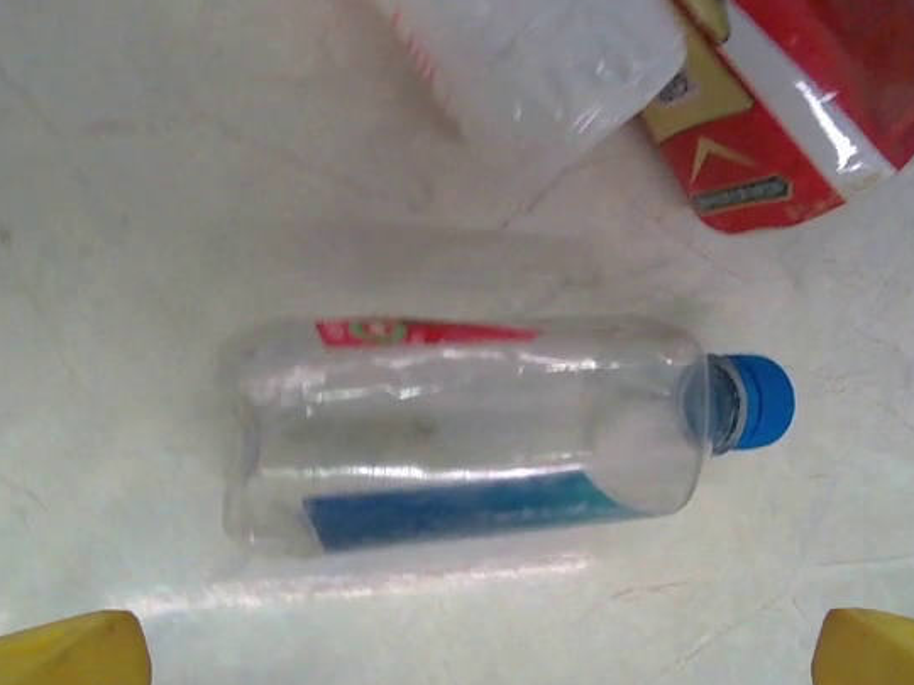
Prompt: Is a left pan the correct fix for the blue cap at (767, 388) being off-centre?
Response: No

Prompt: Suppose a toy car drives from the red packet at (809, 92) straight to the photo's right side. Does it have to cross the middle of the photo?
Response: No

